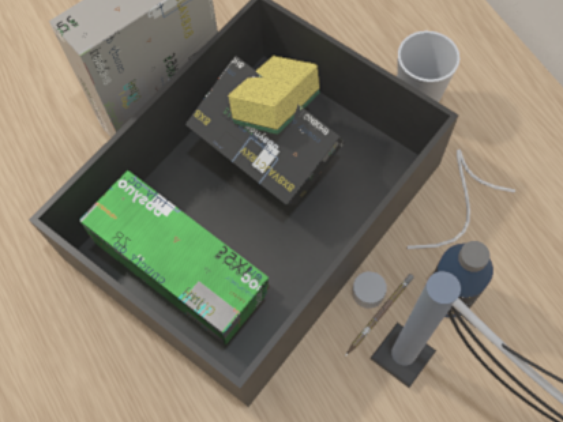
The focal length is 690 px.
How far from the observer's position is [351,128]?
0.935 meters

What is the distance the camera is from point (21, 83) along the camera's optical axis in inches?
38.67

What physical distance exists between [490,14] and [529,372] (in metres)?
0.613

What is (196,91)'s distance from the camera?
890mm

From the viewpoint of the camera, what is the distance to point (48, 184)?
914mm

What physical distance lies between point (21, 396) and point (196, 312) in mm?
248

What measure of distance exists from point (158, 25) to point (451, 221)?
16.85 inches

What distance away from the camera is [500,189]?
35.10 inches

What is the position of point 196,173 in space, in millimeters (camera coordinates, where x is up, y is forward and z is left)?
(49, 912, 111)

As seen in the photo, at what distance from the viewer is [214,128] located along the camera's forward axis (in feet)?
2.696

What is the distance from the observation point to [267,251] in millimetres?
863

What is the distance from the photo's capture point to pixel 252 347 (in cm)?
81.1

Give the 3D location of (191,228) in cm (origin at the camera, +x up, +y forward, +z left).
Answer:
(-1.9, 76.1, 9.9)

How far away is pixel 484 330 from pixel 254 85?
1.274 feet
